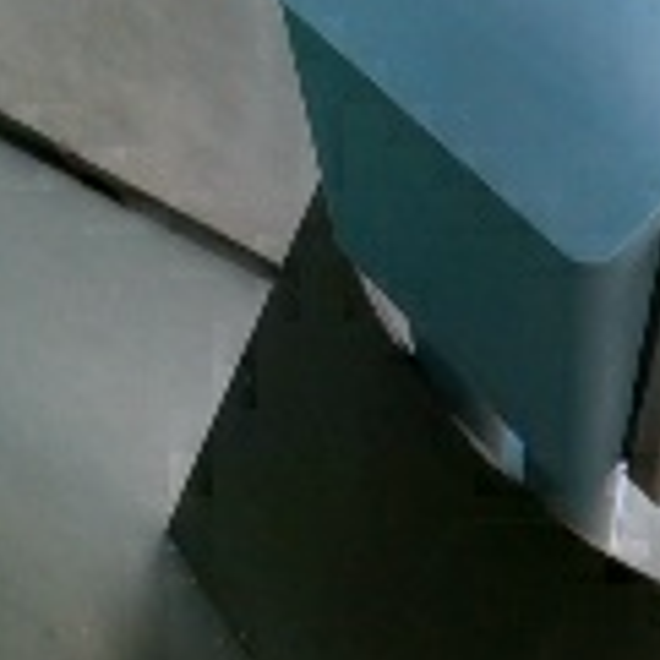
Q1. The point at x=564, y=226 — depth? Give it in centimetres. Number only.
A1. 10.5

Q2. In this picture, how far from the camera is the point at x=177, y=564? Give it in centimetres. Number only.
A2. 19.1

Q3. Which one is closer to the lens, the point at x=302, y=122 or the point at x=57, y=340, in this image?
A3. point at x=57, y=340

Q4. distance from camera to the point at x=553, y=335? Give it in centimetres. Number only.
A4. 11.5

